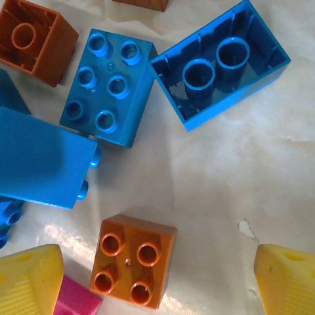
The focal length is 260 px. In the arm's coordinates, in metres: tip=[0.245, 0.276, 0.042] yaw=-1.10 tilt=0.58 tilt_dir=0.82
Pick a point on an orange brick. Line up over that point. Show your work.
Orange brick: at (134, 262)
Going straight down, the gripper lands at: (166, 249)
Error right in the image ≈ -0.013 m
Error up in the image ≈ -0.006 m
Image right, in the arm's axes = (cos(yaw), sin(yaw)) = (cos(-1.10), sin(-1.10)) = (0.454, -0.891)
Image up, in the arm's axes = (-sin(yaw), cos(yaw)) = (0.891, 0.454)
Move = error right * image right + error up * image up = -0.013 * (0.454, -0.891) + (-0.006) * (0.891, 0.454) = (-0.011, 0.009) m
New position = tip + move = (0.245, 0.276) + (-0.011, 0.009) = (0.234, 0.285) m
Length of the move = sqrt((-0.011)^2 + 0.009^2) = 0.014 m
Lined up before the move (within 0.02 m)? 0.014 < 0.02, so yes
